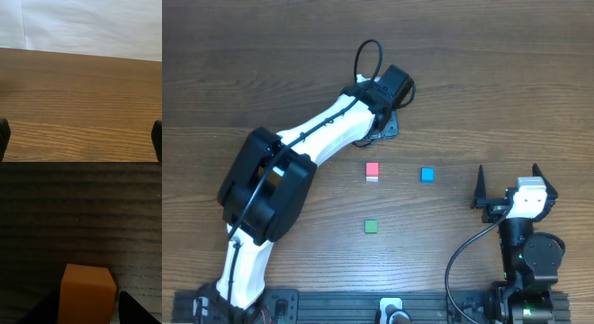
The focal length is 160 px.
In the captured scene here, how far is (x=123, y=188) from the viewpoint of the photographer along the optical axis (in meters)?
0.096

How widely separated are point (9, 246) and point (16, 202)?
28mm

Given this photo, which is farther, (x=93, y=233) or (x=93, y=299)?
(x=93, y=233)

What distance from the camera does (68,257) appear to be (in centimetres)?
10.1

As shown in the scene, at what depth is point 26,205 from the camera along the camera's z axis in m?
0.098

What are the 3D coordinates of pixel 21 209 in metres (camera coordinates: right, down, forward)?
(-0.036, -0.020, 0.098)

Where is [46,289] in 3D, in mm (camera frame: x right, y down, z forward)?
(-22, 30, 104)

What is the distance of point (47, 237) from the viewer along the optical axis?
10.0 centimetres

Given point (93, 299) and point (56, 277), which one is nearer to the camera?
point (93, 299)

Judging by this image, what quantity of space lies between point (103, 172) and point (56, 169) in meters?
0.028

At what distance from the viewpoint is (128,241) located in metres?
0.101

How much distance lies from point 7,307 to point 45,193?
7.8cm

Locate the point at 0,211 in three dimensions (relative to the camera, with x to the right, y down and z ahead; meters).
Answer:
(-0.050, -0.019, 0.099)

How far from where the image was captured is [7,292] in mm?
105

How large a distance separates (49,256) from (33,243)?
13 mm

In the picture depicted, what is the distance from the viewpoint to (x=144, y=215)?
9.8 cm

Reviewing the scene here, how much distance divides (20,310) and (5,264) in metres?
0.032

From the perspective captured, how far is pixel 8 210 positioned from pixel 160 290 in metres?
0.112

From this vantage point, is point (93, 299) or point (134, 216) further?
point (134, 216)

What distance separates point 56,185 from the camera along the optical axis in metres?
0.096

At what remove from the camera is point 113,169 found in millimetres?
95
